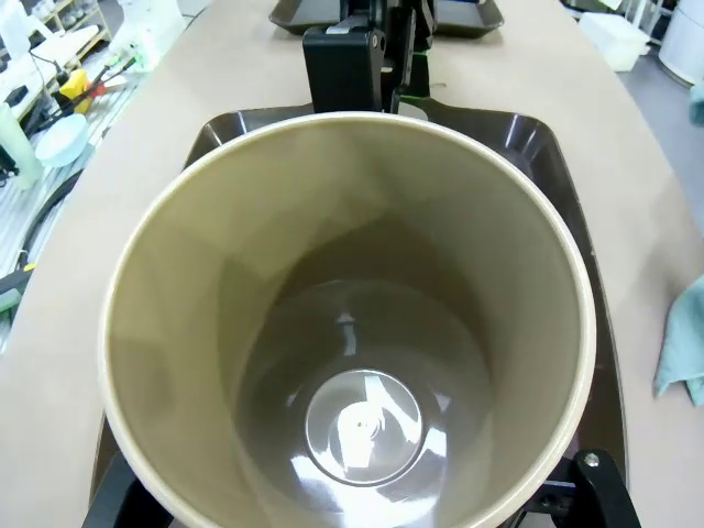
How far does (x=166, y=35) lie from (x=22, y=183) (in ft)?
1.327

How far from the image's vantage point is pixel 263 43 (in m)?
0.421

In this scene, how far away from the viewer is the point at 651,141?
0.308 metres

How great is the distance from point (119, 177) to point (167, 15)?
0.548 m

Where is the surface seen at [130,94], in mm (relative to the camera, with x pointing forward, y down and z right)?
(659, -363, -458)

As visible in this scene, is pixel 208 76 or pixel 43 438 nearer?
pixel 43 438

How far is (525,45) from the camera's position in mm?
394

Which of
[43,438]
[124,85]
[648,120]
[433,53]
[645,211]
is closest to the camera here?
[43,438]

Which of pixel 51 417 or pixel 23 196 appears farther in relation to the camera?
pixel 23 196

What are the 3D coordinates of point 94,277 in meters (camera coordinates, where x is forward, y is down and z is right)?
(0.266, 0.003, -0.206)

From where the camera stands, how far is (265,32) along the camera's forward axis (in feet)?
1.434

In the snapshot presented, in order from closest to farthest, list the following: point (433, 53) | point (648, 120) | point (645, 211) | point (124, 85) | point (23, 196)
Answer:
point (645, 211) → point (433, 53) → point (23, 196) → point (124, 85) → point (648, 120)

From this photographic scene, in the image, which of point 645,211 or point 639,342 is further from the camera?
point 645,211

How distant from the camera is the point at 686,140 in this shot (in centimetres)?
155.1

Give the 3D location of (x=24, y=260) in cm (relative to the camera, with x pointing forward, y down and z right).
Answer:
(45.9, -2.0, -50.8)

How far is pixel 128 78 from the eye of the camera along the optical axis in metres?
0.669

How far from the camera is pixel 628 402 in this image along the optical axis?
194 millimetres

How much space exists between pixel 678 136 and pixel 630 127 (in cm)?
200.6

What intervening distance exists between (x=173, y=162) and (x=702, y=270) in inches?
18.07

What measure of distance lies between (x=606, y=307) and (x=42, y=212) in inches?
28.89

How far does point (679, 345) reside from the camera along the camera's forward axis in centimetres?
20.6

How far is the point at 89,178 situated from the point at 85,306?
150 mm

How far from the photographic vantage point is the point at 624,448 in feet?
0.525
